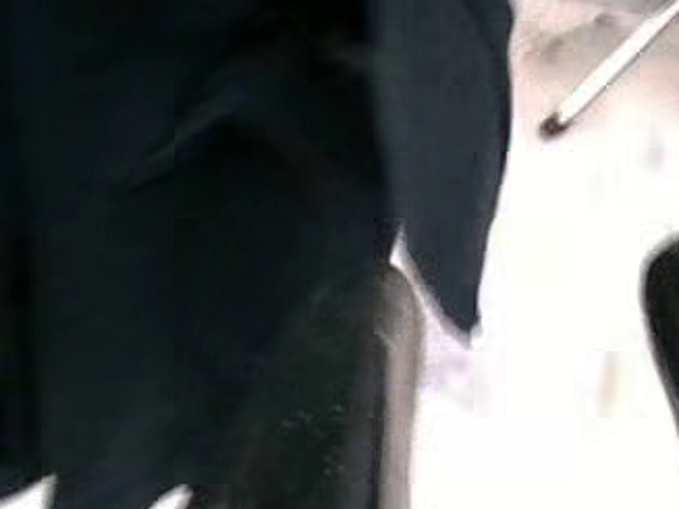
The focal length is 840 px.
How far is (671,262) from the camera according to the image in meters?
0.09

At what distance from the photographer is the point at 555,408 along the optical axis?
0.93 metres

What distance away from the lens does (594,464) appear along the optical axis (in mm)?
897

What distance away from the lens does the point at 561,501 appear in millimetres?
869

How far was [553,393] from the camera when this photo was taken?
935 millimetres

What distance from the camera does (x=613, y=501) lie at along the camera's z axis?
0.88 meters
